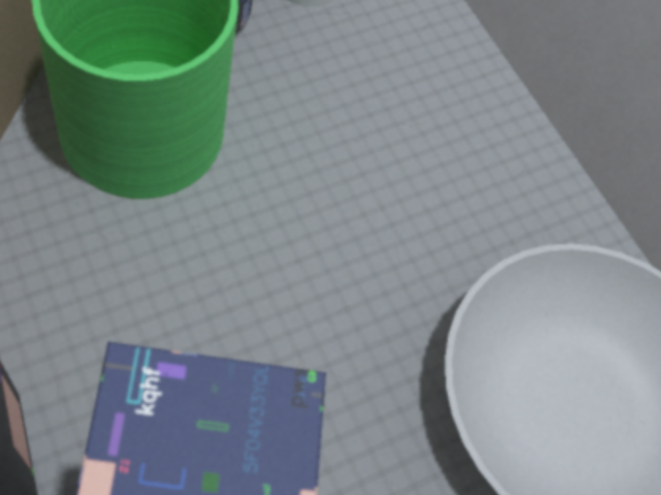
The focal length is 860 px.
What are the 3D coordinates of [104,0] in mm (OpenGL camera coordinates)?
(-114, 125, -419)

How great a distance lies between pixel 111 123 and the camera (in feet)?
1.236

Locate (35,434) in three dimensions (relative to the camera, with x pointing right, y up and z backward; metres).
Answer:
(-0.133, -0.084, -0.382)

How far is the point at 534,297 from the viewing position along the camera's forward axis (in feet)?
1.438

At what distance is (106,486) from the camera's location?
0.218m

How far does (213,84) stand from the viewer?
38.2 centimetres

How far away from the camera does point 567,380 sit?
434 mm

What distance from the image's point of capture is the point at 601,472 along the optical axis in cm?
41.8

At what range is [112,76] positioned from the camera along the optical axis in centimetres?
34.6

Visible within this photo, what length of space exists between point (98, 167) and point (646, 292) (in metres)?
0.275

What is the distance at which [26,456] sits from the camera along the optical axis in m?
0.357

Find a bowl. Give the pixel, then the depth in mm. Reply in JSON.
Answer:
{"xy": [603, 401], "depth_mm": 433}
